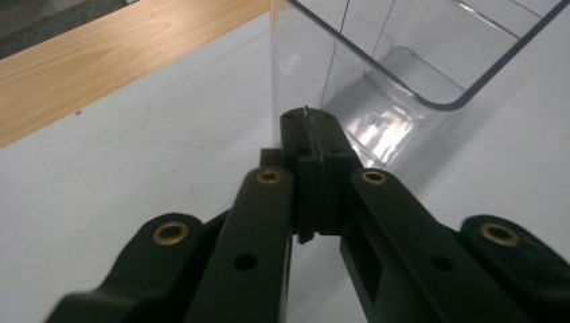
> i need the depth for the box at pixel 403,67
Approx. 0.20 m.
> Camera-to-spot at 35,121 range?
Approx. 0.20 m.
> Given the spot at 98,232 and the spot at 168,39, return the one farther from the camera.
The spot at 168,39.
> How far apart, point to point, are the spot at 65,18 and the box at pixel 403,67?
Approx. 1.35 m.
